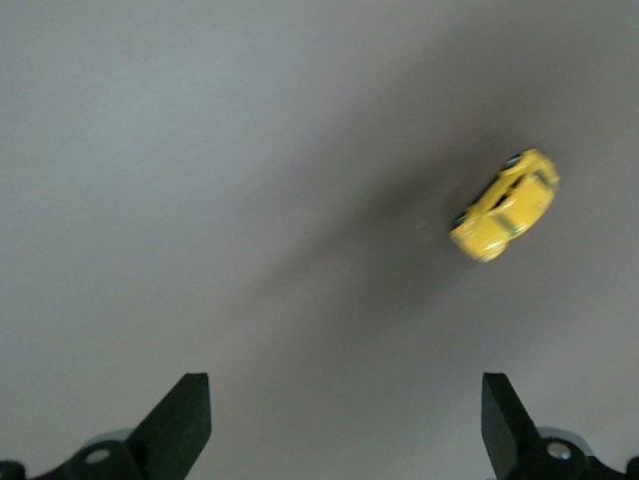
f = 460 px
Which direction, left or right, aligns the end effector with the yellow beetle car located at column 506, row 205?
right
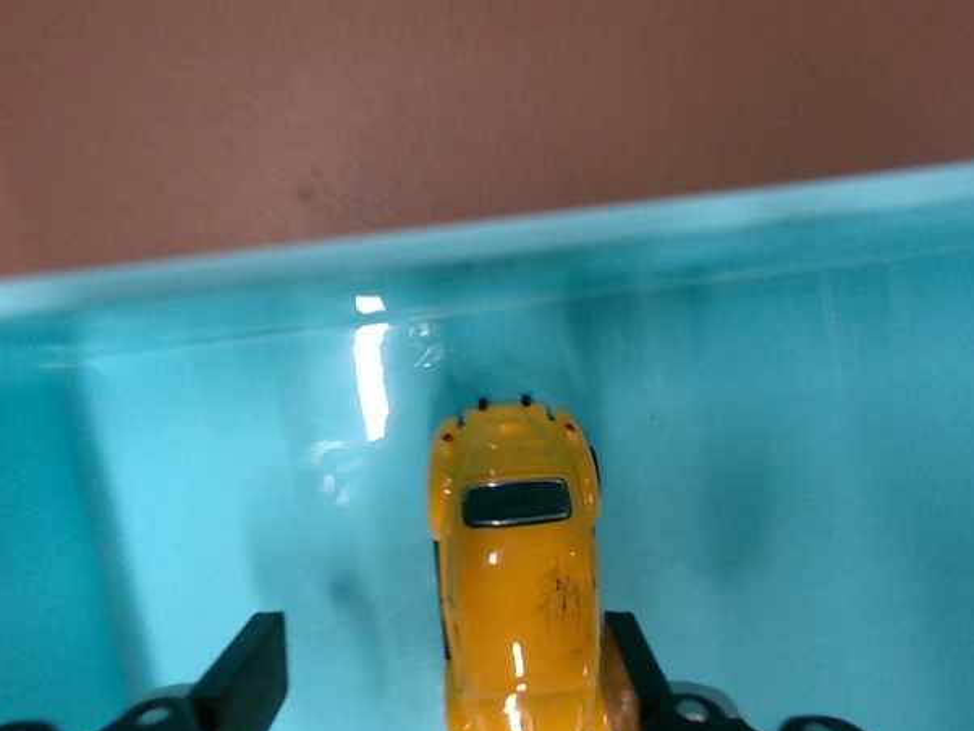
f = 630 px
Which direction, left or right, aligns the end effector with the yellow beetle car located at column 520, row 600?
right
